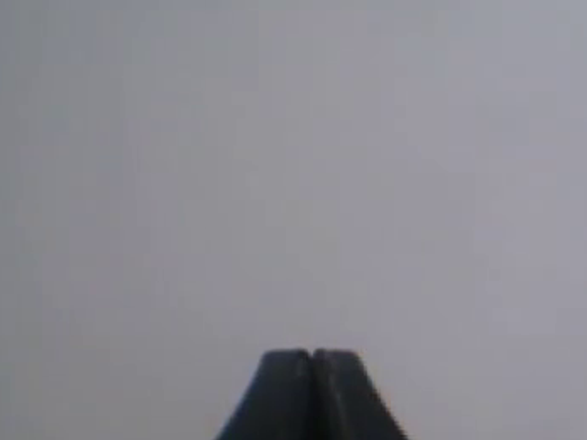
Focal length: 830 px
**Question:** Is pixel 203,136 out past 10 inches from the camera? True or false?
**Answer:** True.

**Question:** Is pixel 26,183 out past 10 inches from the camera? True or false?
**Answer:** True.

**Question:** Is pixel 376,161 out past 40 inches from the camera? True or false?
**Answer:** False.

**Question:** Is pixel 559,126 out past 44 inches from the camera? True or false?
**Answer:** False.

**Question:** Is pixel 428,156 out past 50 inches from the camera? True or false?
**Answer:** False.

